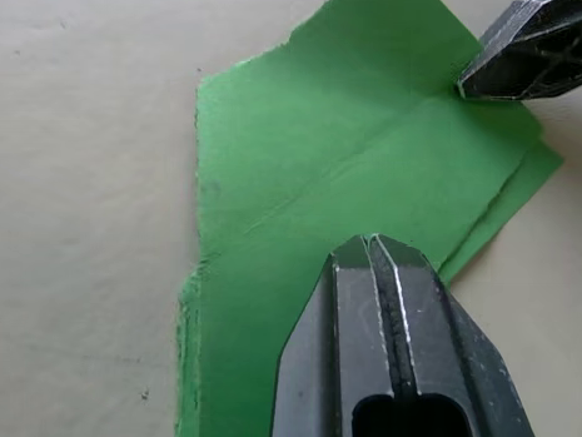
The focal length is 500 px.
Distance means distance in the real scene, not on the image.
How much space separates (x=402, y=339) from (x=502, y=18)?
11.6 cm

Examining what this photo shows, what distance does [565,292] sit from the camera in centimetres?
11.4

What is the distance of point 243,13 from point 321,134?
56mm

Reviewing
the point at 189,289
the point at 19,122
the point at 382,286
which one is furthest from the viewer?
the point at 19,122

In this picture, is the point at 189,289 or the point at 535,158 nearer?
the point at 189,289

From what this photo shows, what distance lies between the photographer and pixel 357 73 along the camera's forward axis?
13.3 centimetres

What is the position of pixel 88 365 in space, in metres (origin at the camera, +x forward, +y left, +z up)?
(0.090, 0.036, -0.026)

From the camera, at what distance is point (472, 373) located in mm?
60

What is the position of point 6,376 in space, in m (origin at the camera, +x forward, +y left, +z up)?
(0.087, 0.048, -0.027)

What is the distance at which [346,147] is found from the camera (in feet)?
0.389

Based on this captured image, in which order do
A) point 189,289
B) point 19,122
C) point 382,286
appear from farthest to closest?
point 19,122, point 189,289, point 382,286

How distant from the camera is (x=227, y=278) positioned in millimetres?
97

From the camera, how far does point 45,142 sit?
0.383 ft

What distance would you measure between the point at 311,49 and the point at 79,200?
0.233 feet

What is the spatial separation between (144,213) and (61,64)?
0.053 m

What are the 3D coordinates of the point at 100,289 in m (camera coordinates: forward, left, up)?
(0.098, 0.037, -0.014)

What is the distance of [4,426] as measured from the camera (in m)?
0.083

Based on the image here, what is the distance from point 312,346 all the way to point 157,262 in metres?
0.047

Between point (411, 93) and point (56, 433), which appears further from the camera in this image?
point (411, 93)

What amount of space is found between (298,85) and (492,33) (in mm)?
62

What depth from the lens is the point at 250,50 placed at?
13.8cm

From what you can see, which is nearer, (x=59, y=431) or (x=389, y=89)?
(x=59, y=431)

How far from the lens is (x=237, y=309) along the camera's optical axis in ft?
0.307
